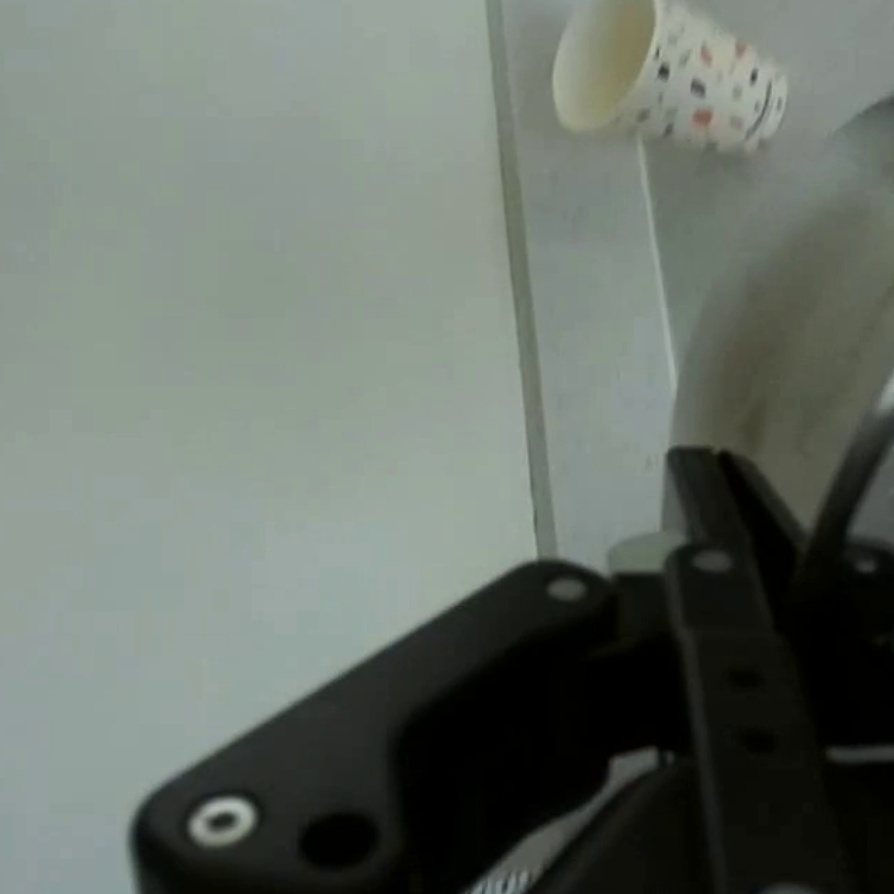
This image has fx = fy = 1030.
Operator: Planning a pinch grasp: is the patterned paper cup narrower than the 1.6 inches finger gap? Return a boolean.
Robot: False
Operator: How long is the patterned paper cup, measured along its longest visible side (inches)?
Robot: Around 5.2 inches.
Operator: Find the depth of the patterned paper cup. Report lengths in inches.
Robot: Around 21.2 inches.
